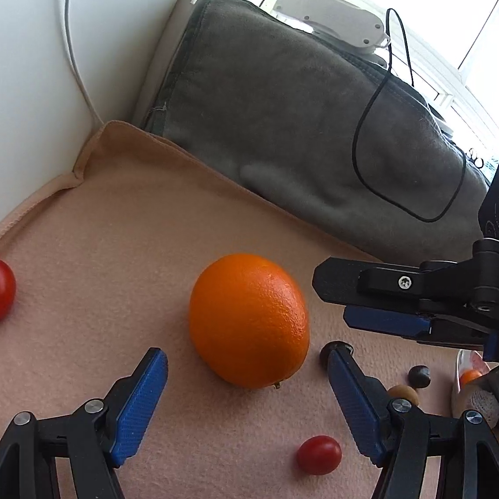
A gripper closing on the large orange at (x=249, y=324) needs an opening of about 60 millimetres.
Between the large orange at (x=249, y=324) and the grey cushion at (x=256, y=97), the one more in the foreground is the large orange.
